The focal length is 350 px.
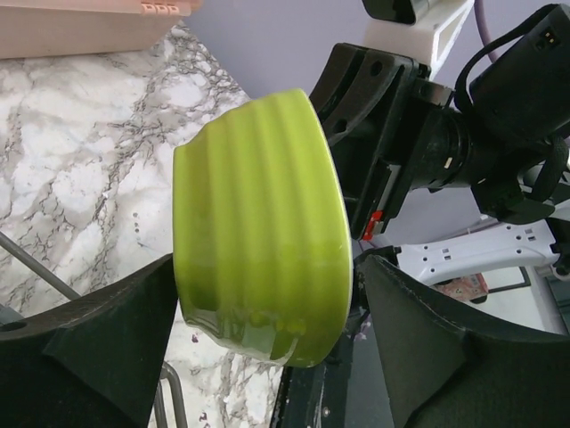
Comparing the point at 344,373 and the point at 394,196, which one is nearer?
the point at 394,196

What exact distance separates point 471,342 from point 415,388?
0.113 ft

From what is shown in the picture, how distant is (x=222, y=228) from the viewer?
10.5cm

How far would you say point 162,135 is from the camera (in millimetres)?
471

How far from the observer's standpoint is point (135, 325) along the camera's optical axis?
0.104 meters

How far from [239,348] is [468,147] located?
7.59 inches

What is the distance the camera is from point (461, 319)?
0.079 m

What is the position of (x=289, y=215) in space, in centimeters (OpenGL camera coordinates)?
(0.0, 0.1, -10.0)

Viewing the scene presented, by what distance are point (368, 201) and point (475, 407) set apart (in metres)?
0.140

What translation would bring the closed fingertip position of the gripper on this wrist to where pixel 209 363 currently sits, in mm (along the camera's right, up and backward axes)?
(-82, -145, -245)

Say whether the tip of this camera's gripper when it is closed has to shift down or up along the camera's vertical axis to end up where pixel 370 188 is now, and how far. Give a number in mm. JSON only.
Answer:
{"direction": "up", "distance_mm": 35}

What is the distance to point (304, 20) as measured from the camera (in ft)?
1.954

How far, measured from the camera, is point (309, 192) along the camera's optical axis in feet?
0.334

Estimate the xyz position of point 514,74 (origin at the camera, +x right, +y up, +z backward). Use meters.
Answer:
(0.129, 0.082, -0.196)

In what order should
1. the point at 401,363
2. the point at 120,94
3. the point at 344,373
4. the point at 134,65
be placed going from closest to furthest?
the point at 401,363, the point at 120,94, the point at 134,65, the point at 344,373

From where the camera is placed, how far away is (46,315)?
0.085 metres

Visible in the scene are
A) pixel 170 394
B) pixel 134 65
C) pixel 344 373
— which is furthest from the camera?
pixel 344 373

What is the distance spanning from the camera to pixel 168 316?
0.132 meters

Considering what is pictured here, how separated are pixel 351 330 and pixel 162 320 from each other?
1.787ft

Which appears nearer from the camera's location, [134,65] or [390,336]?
[390,336]

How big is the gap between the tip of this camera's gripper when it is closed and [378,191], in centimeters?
7.8

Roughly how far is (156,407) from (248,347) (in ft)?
0.908

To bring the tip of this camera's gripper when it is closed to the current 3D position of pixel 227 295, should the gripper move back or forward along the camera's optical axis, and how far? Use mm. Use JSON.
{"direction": "back", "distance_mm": 43}

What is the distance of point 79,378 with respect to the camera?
0.251ft

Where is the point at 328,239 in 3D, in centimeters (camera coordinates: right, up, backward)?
(1.1, -0.6, -9.9)

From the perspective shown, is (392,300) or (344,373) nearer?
(392,300)

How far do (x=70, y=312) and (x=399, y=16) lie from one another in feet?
0.656
